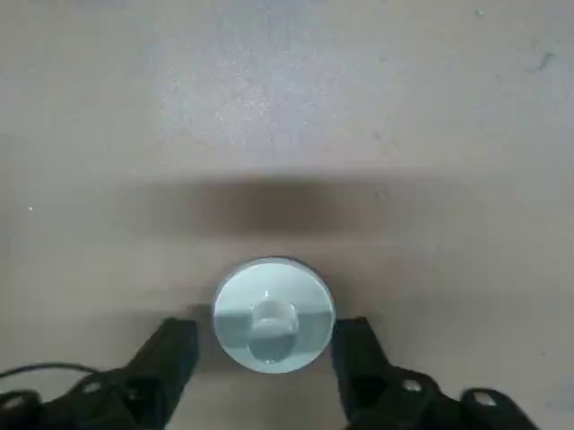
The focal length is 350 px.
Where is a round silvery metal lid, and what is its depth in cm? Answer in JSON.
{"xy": [273, 308], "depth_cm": 16.9}
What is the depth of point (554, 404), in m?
0.191
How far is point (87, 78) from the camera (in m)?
0.159
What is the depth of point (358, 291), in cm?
17.8
